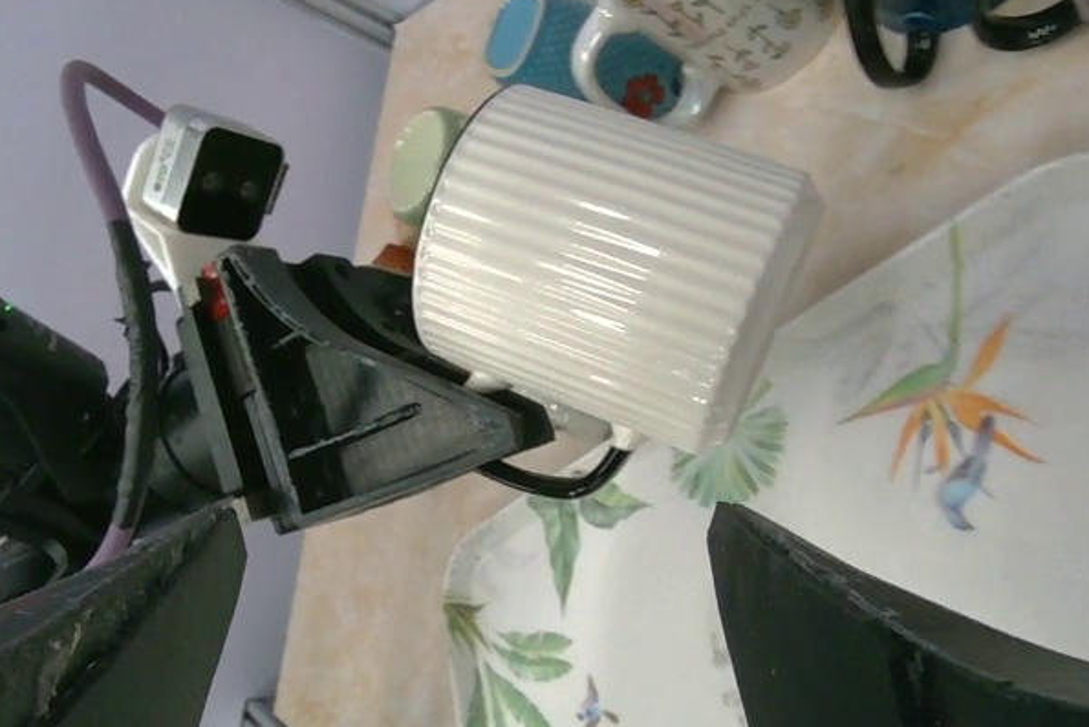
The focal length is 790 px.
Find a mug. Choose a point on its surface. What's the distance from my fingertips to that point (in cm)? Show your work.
Where the fingertips would meet: pixel (475, 519), depth ~ 14.9 cm
Mug: pixel (612, 248), depth ~ 20.1 cm
Ahead = object depth - fingertip depth = 20.1 - 14.9 = 5.2 cm
Right of the fingertips ~ 3.3 cm
Down from the fingertips ~ -6.2 cm
Straight-line distance = sqrt(ahead**2 + right**2 + down**2) = sqrt(5.2**2 + 3.3**2 + (-6.2)**2) = 8.7 cm
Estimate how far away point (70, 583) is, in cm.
10.1
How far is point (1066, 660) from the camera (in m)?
0.077
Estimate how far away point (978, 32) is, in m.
0.308
